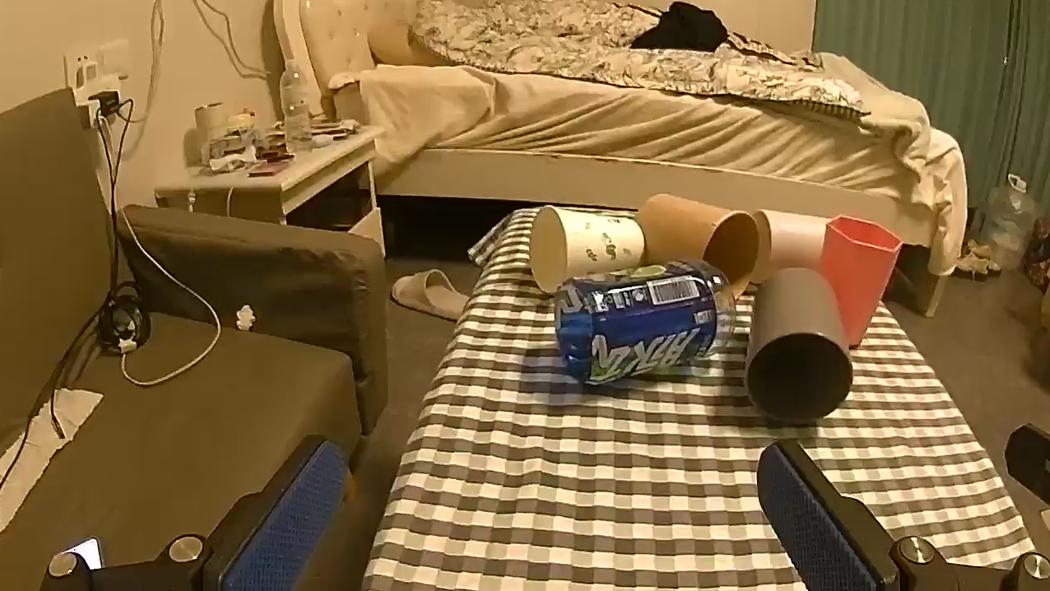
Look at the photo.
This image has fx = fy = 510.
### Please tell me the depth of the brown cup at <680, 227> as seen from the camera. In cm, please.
39.6 centimetres.

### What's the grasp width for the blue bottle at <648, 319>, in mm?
67 millimetres.

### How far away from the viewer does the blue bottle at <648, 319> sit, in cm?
30.2 centimetres.

